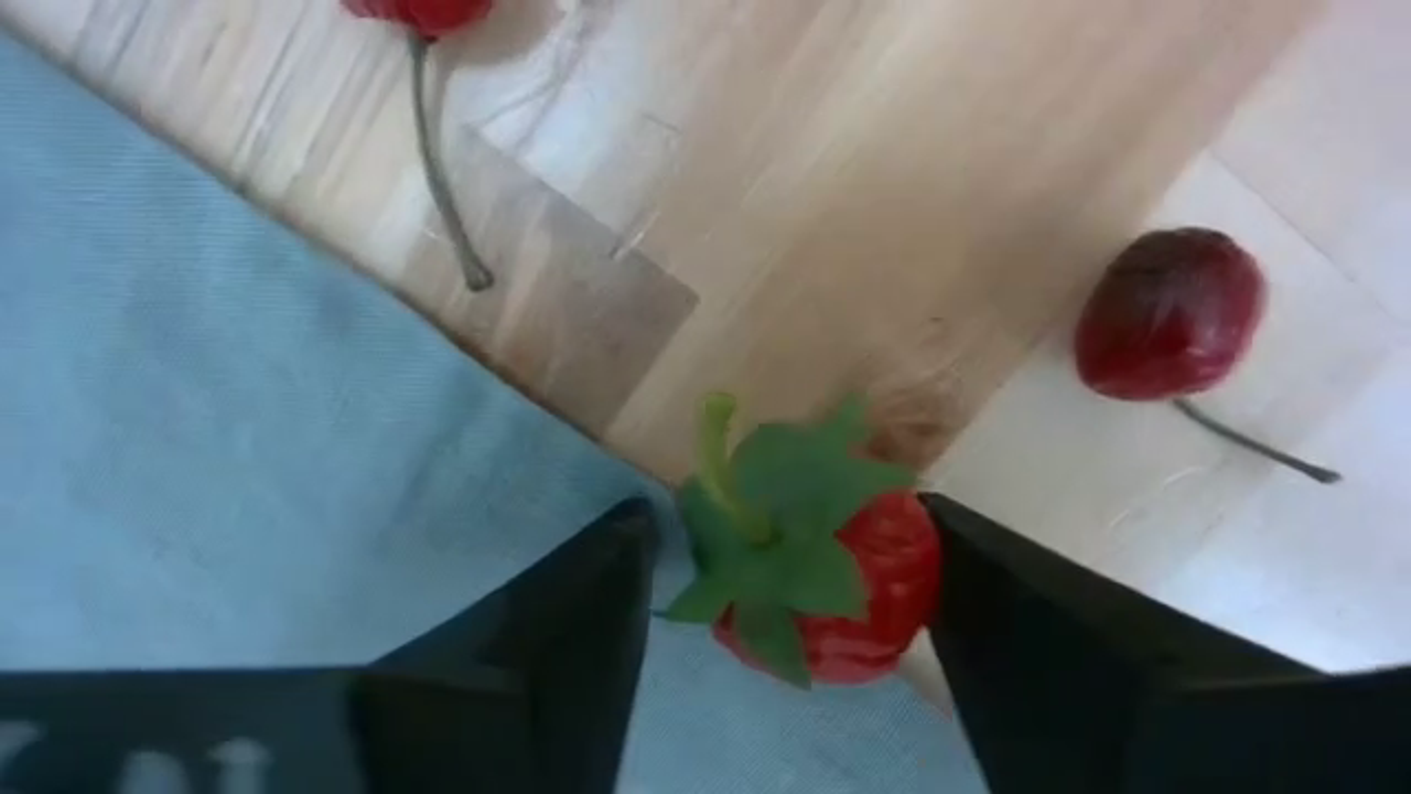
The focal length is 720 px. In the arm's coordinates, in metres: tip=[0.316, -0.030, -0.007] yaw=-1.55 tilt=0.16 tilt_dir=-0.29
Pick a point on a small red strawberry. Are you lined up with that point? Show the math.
Small red strawberry: at (816, 541)
Where the gripper would land: (778, 528)
Error right in the image ≈ 0.002 m
Error up in the image ≈ 0.005 m
Image right, in the arm's axes = (cos(yaw), sin(yaw)) = (cos(-1.55), sin(-1.55)) = (0.021, -1.000)
Image up, in the arm's axes = (-sin(yaw), cos(yaw)) = (1.000, 0.021)
Move = error right × image right + error up × image up = 0.002 × (0.021, -1.000) + 0.005 × (1.000, 0.021) = (0.005, -0.002) m
Target = tip + move = (0.316, -0.030) + (0.005, -0.002) = (0.321, -0.032) m
Distance to move = √(0.005² + (-0.002)²) = 0.005 m
Lined up (within 0.02 m)? 0.005 < 0.02, so yes
